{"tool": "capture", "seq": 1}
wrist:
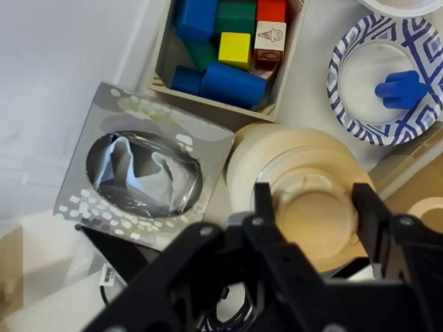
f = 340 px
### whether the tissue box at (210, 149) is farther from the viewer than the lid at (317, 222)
yes

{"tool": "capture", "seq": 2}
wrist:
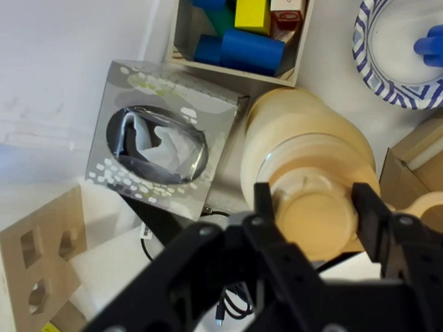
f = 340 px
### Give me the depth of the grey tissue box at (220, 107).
roughly 0.291 m

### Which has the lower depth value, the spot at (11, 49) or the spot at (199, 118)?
the spot at (199, 118)

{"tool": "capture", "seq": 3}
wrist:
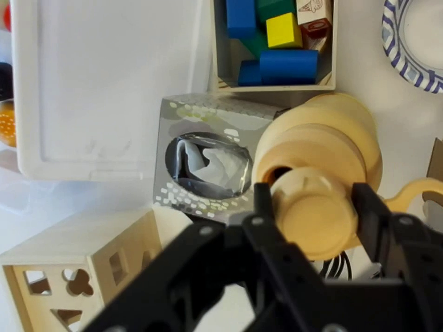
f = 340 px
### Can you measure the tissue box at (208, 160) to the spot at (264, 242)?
roughly 0.209 m

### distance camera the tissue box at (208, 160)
roughly 0.313 m

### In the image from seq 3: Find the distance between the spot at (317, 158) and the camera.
roughly 0.176 m

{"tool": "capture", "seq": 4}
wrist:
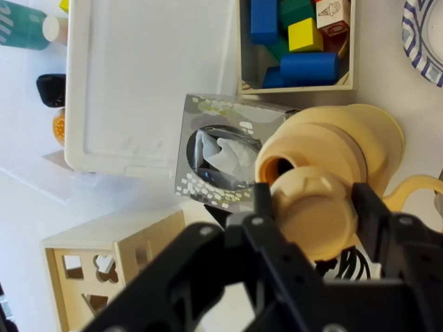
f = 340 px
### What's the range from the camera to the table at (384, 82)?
roughly 0.399 m

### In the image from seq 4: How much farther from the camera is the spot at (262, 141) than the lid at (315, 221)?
roughly 0.178 m

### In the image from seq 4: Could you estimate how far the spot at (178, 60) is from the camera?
roughly 0.456 m

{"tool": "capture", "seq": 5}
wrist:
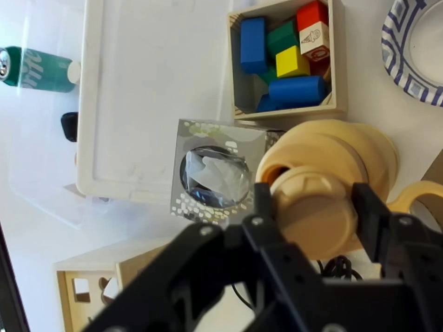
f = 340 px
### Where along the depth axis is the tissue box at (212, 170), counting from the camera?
roughly 0.344 m

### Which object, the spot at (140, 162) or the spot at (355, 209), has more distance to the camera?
the spot at (140, 162)

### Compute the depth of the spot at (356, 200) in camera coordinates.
roughly 0.155 m

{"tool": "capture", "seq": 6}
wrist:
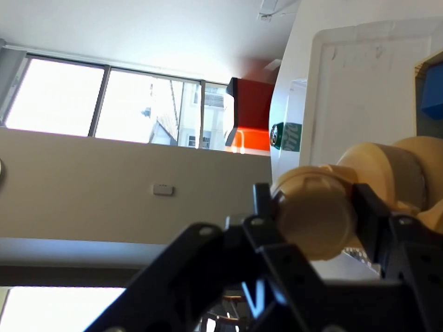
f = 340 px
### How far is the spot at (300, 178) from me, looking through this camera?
roughly 0.168 m

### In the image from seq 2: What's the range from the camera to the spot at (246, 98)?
roughly 0.367 m

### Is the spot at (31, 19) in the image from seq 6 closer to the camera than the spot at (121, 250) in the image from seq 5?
no

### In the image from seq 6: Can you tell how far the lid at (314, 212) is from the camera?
roughly 0.162 m

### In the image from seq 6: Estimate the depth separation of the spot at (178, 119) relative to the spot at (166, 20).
roughly 0.980 m

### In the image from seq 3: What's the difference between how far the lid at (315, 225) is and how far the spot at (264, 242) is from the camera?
roughly 0.050 m

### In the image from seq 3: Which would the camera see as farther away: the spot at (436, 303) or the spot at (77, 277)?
the spot at (77, 277)

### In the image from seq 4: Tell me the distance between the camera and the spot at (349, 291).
roughly 0.090 m

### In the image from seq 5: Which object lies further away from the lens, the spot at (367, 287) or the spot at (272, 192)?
the spot at (272, 192)

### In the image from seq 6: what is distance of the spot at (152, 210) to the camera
roughly 2.625 m

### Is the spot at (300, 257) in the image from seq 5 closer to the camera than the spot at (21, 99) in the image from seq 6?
yes

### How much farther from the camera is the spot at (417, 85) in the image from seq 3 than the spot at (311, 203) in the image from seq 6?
0.189 m

